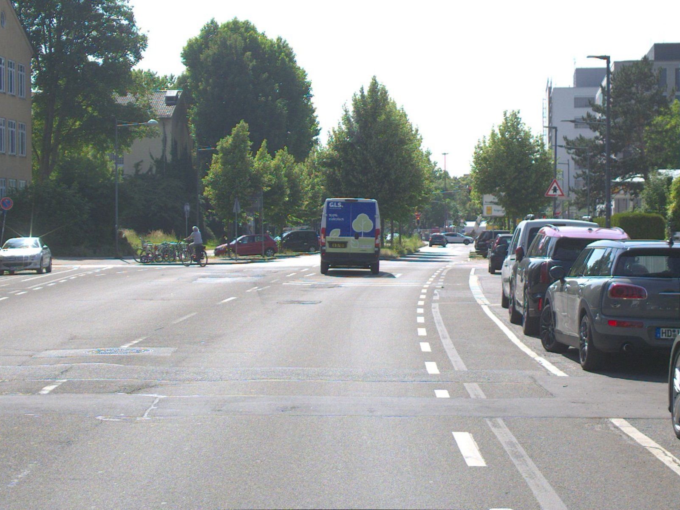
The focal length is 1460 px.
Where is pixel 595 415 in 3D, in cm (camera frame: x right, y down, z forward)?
(206, 128, 1177)

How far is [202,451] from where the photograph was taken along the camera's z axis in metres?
9.70

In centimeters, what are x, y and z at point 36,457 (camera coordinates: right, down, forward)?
(-197, 131, 944)

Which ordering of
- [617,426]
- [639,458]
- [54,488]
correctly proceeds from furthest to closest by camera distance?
[617,426] > [639,458] > [54,488]

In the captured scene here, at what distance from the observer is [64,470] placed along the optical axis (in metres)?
8.91

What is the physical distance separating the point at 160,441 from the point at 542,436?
109 inches

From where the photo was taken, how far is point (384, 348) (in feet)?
59.0

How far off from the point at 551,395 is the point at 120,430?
4.27 metres

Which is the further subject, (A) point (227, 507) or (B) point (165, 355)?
(B) point (165, 355)

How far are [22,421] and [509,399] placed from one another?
4222 millimetres

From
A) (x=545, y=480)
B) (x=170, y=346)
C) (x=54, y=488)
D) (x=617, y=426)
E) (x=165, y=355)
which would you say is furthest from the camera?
(x=170, y=346)

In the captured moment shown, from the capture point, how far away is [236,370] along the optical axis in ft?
49.0

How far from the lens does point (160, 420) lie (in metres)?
11.2

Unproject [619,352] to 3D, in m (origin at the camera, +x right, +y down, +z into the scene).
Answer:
(3.01, 1.04, 15.71)

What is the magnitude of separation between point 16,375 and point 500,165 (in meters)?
66.3

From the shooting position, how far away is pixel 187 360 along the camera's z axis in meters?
16.1

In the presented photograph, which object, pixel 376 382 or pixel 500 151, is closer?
pixel 376 382

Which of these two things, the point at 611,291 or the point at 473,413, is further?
the point at 611,291

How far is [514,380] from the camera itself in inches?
570

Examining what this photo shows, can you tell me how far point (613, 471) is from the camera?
9006 mm

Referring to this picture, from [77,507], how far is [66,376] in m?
6.60

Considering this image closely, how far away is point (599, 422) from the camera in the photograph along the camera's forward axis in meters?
11.4

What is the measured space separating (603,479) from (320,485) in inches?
68.6
